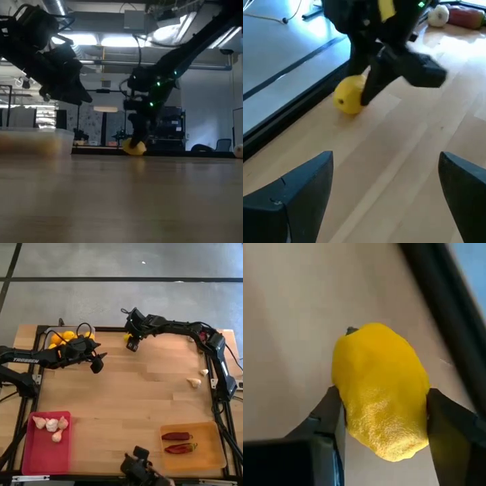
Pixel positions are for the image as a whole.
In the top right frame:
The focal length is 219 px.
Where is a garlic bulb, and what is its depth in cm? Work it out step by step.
Location: (439, 13)
Endpoints: (427, 16), (449, 16)
Apparent span = 449 - 427 = 22 px
True span ≈ 4.7 cm
Distance from the camera = focal length * true span / apparent span = 219 * 4.7 / 22 = 46.8 cm
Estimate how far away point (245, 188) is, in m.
0.24
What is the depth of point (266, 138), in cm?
28.5
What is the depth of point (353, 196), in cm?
23.8
